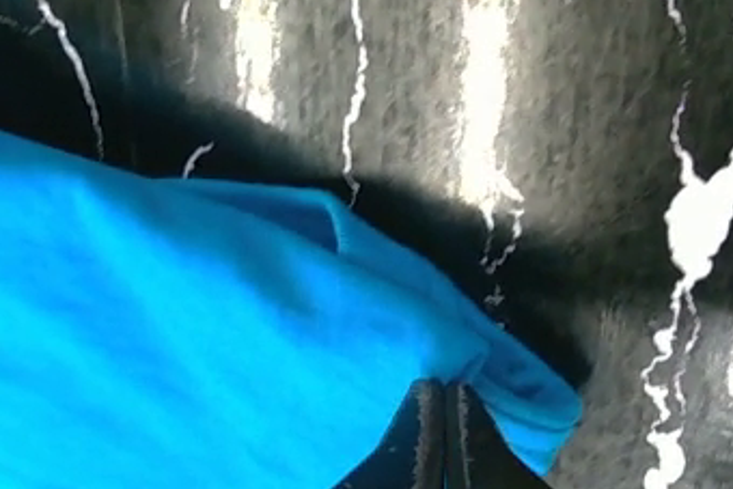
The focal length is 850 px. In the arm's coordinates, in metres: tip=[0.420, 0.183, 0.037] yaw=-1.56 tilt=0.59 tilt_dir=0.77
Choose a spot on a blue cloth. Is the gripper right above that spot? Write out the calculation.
Blue cloth: pixel (24, 345)
Spot straight below the gripper: (473, 365)
Gap right in the picture ≈ -0.101 m
Gap up in the picture ≈ -0.010 m (as if seen from straight overhead; perspective puts the point's pixel above the landing spot)
Picture right, in the arm's axes = (cos(yaw), sin(yaw)) = (cos(-1.56), sin(-1.56)) = (0.011, -1.000)
Picture up, in the arm's axes = (-sin(yaw), cos(yaw)) = (1.000, 0.011)
Move = gap right · picture right + gap up · picture up = -0.101 · (0.011, -1.000) + (-0.010) · (1.000, 0.011) = (-0.011, 0.101) m
Goal = tip + move = (0.420, 0.183) + (-0.011, 0.101) = (0.409, 0.284) m
Distance to move = √((-0.011)² + 0.101²) = 0.102 m
Lined up (within 0.02 m)? 0.102 ≥ 0.02, so no
